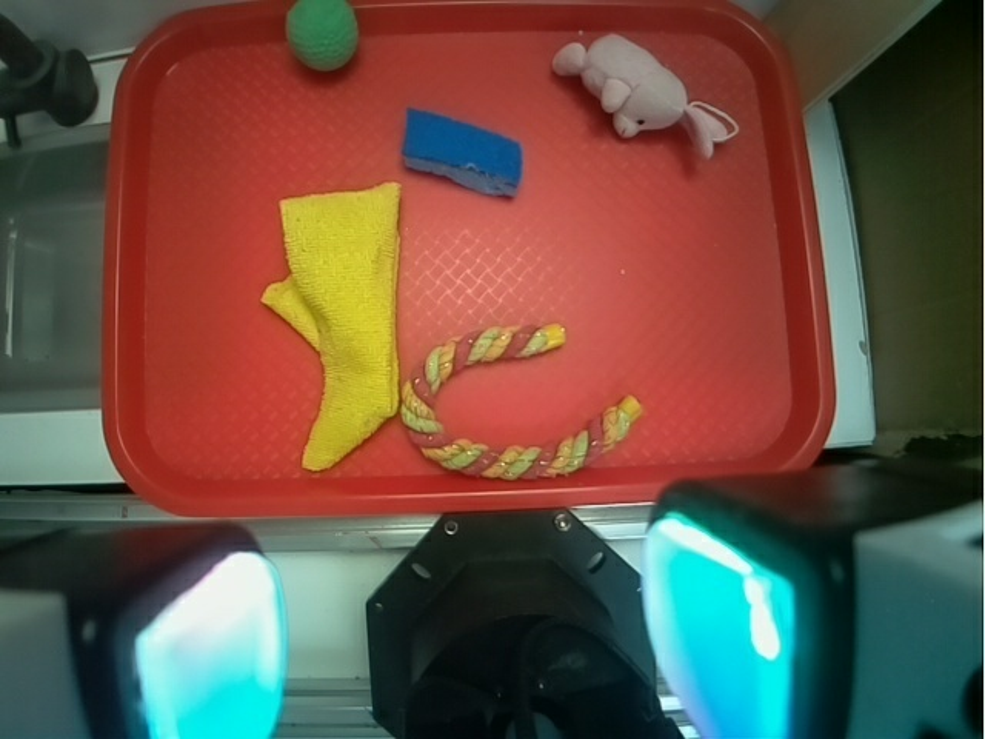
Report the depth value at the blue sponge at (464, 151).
Around 28 cm
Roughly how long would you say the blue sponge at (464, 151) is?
Around 7 cm
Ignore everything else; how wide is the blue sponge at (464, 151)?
Around 3 cm
